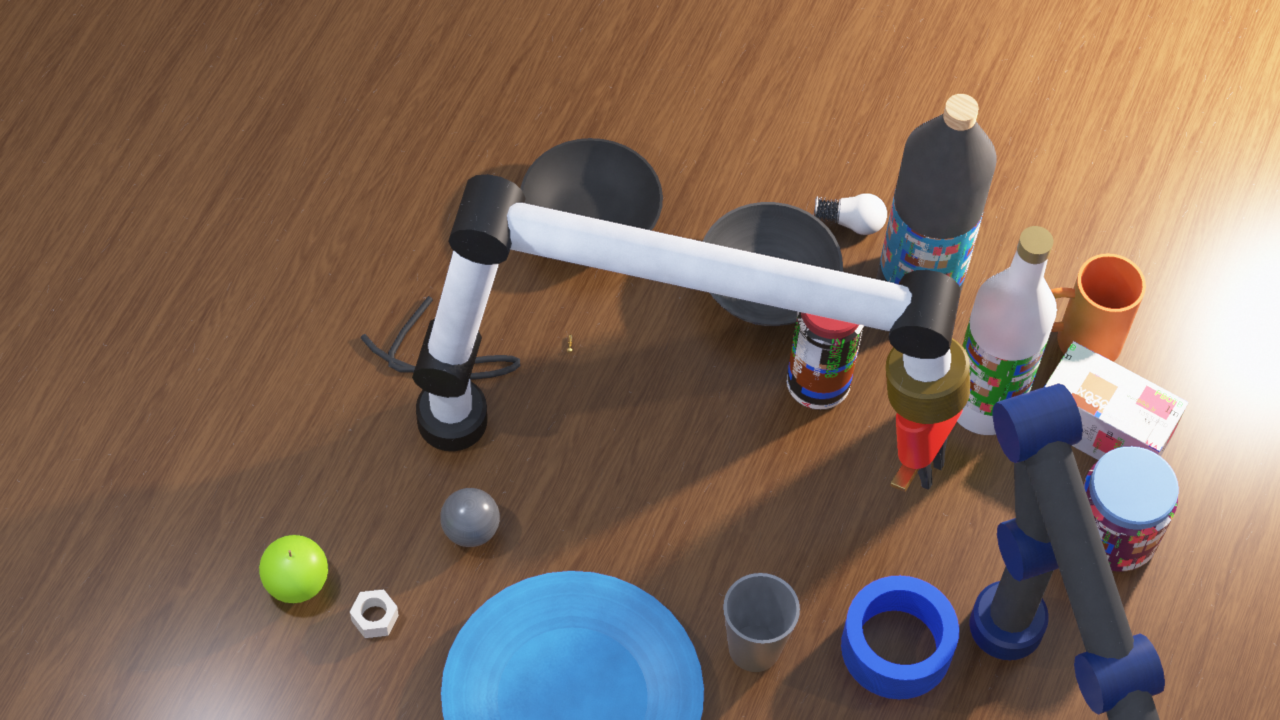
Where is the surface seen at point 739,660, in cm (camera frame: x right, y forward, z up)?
(9.3, 226.6, -28.1)

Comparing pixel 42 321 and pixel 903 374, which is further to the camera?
pixel 42 321

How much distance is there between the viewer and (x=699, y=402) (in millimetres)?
2424

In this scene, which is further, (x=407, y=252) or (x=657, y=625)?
(x=407, y=252)

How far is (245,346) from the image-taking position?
2441mm

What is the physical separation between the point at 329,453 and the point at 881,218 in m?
0.614

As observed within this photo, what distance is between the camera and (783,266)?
2061mm

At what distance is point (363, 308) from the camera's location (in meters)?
2.467

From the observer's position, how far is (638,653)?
2282 mm

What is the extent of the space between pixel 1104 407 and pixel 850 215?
33.9 centimetres

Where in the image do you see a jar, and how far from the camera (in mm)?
[1131, 504], 2264 mm

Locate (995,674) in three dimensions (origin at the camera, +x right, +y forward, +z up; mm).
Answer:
(335, 2288, -296)

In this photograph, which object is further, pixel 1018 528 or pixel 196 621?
pixel 196 621

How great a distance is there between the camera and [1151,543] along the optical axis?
229.6cm

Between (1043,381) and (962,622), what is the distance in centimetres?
28.3

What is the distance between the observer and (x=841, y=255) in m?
2.461

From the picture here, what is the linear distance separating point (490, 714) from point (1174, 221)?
897 mm

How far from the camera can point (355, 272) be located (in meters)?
2.488
